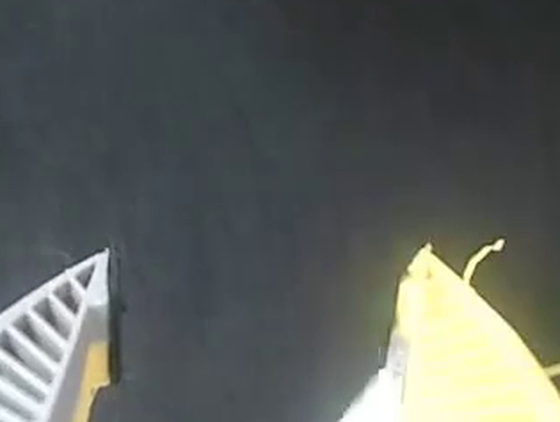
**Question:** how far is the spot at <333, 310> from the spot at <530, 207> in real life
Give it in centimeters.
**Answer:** ~5.3 cm

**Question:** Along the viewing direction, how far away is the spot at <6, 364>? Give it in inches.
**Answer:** ~3.9 in

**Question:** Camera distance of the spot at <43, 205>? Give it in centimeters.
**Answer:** ~20.1 cm

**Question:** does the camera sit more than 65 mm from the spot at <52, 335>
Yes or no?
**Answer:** yes

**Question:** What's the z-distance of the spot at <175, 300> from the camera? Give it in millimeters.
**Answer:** ~207 mm

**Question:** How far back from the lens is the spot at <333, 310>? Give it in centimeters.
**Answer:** ~20.6 cm

